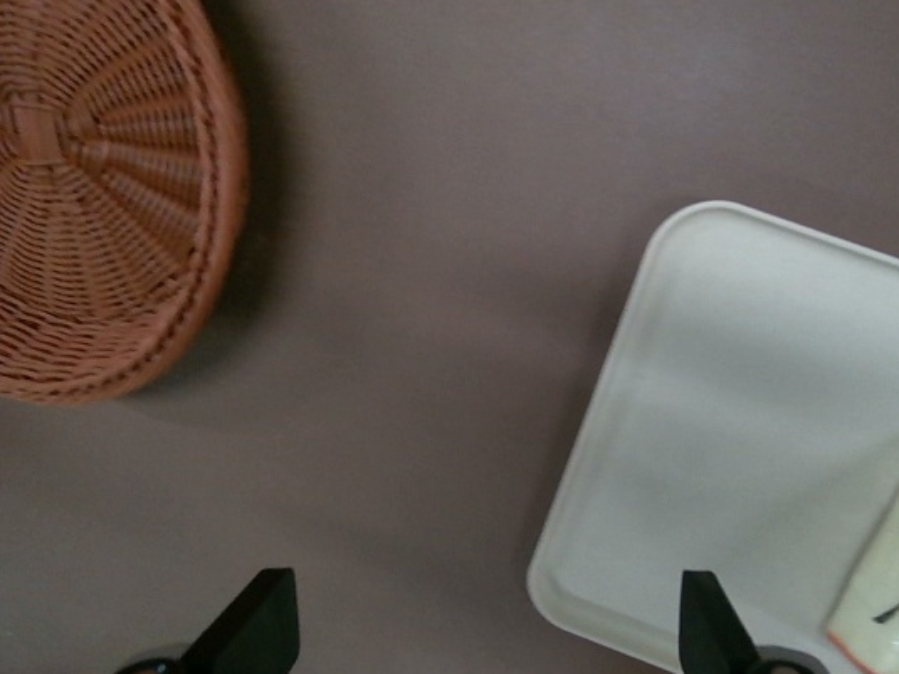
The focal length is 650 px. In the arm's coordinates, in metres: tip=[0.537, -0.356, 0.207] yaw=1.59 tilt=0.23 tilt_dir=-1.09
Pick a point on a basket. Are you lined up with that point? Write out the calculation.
Basket: pixel (101, 175)
Spot straight below the gripper: (593, 367)
Error right in the image ≈ -0.278 m
Error up in the image ≈ 0.106 m
Image right, in the arm's axes = (cos(yaw), sin(yaw)) = (cos(1.59), sin(1.59)) = (-0.019, 1.000)
Image up, in the arm's axes = (-sin(yaw), cos(yaw)) = (-1.000, -0.019)
Move = error right × image right + error up × image up = -0.278 × (-0.019, 1.000) + 0.106 × (-1.000, -0.019) = (-0.101, -0.280) m
Goal = tip + move = (0.537, -0.356) + (-0.101, -0.280) = (0.436, -0.636) m
Length of the move = √((-0.101)² + (-0.280)²) = 0.298 m
Lined up (within 0.02 m)? 0.298 ≥ 0.02, so no
